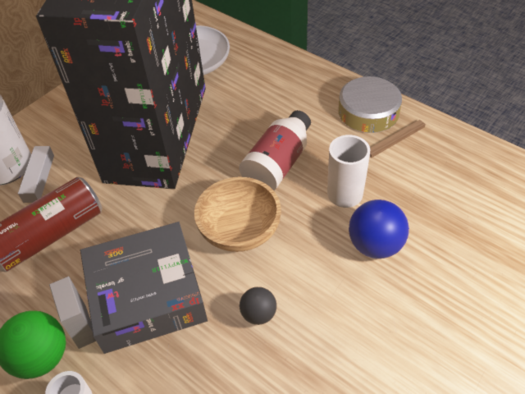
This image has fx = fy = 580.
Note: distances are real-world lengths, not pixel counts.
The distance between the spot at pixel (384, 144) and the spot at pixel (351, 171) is 13.3 cm.
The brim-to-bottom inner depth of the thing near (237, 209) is 3.0 cm.
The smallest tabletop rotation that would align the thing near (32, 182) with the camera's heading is 3 degrees.
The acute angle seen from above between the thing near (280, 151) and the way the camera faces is 33 degrees.
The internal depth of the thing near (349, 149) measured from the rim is 7.7 cm.
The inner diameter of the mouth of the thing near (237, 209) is 9.2 cm.
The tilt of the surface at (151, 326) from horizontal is 90 degrees.
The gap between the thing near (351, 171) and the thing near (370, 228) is 2.8 cm.
